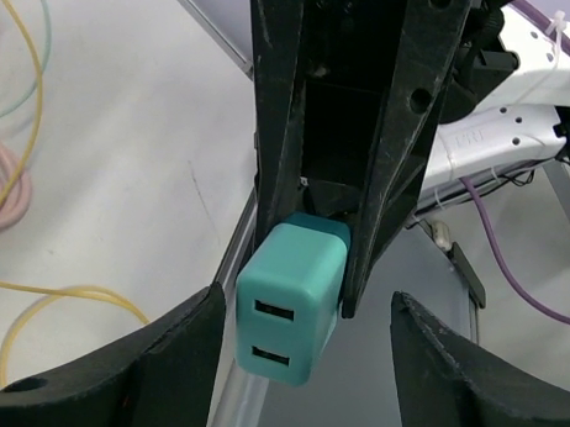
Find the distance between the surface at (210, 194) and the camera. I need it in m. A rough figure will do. 0.55
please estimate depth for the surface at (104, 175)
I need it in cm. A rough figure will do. 46
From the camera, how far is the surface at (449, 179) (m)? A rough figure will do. 0.49
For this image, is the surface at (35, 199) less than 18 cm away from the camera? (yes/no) No
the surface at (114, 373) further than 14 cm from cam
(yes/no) No
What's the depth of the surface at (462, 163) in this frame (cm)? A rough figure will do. 47
